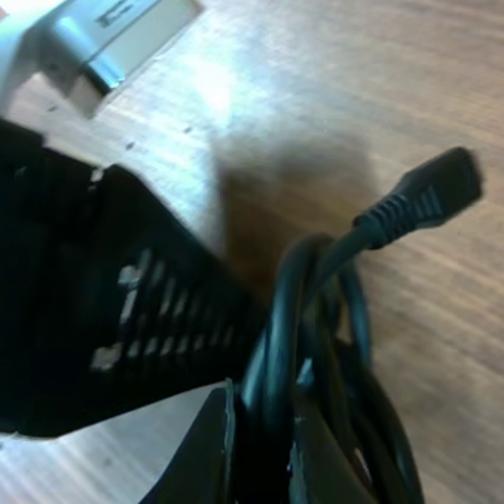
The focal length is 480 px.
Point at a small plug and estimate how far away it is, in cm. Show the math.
Pixel: (437, 189)
Endpoints: (404, 176), (437, 225)
Size in pixels = sqrt((437 - 404)**2 + (225 - 176)**2) = 59 px
True size ~ 1.5 cm
Depth = focal length * true size / size in pixels = 480 * 1.5 / 59 = 12.2 cm
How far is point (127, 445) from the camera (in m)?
0.212
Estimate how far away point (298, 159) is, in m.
0.211
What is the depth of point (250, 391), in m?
0.087
